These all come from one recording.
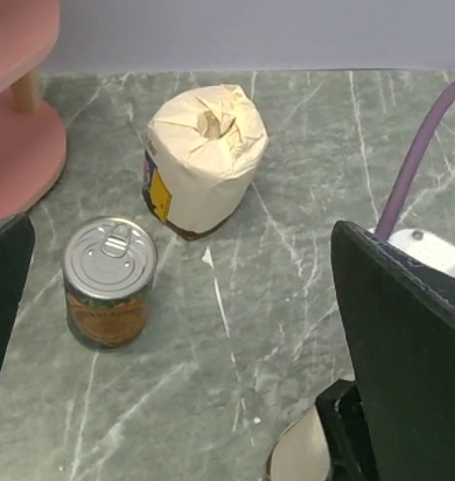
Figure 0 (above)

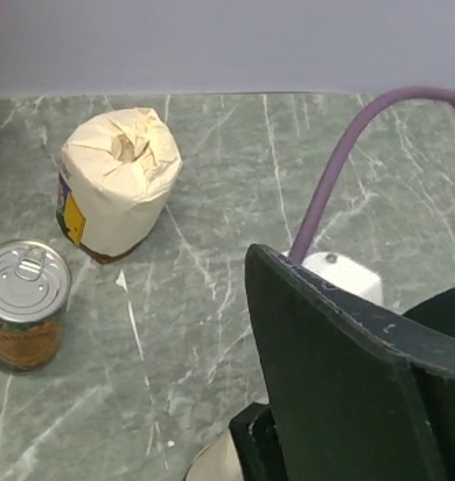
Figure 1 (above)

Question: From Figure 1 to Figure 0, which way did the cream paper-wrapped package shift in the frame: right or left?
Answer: right

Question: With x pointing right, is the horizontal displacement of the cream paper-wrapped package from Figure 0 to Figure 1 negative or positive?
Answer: negative

